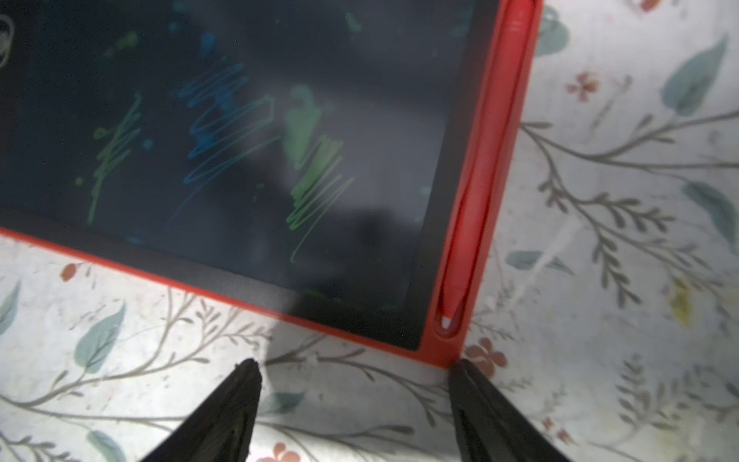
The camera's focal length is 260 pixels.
How much should the hand move in the plane at right angles to the fingers to point right at the writing tablet @ (256, 208)?
A: 4.0 centimeters right; 4.9 centimeters up
B: 4.0 centimeters right; 4.9 centimeters down
C: 4.0 centimeters left; 4.9 centimeters up
D: 4.0 centimeters left; 4.9 centimeters down
C
Give me the depth of the writing tablet @ (256, 208).
A: 6.8 centimeters
B: 10.0 centimeters
B
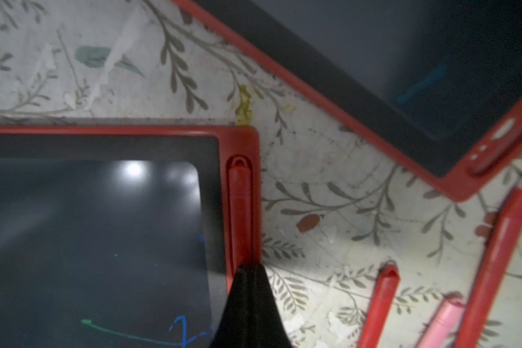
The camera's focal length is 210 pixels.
How much should the hand move in the plane at right angles to the fingers to point right at the red stylus @ (239, 214)?
A: 0.6 centimeters left; 3.1 centimeters up
B: 0.6 centimeters left; 3.1 centimeters down
A
Give me the depth of the red stylus @ (239, 214).
A: 17.4 centimeters
B: 8.5 centimeters
B
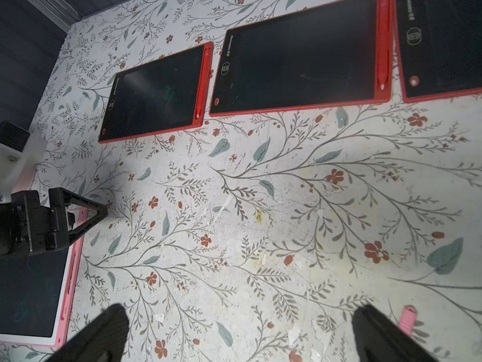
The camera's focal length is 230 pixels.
How much should the hand move in the plane at right angles to the fingers to point right at the stylus @ (407, 320)?
A: 13.0 centimeters right; 8.6 centimeters up
B: 13.0 centimeters left; 8.6 centimeters up
C: 13.0 centimeters right; 8.6 centimeters down
D: 13.0 centimeters left; 8.6 centimeters down
C
Give me the depth of the stylus @ (407, 320).
A: 18.6 centimeters
B: 65.0 centimeters
C: 42.9 centimeters
D: 28.3 centimeters
A
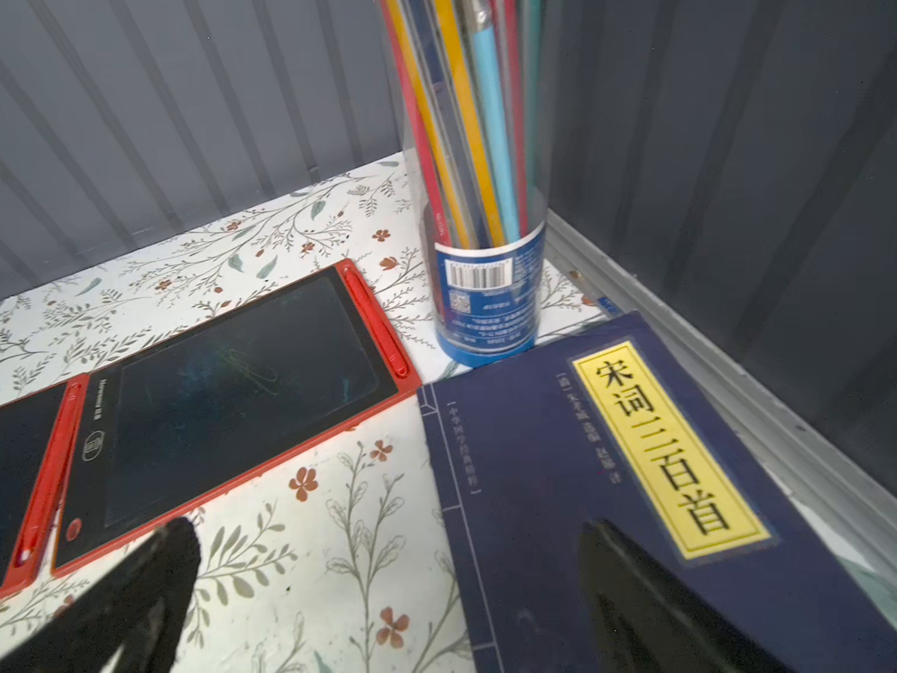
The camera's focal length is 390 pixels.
Give me the depth of the blue book @ (606, 488).
A: 10.0 centimeters
B: 16.9 centimeters
C: 5.9 centimeters
B
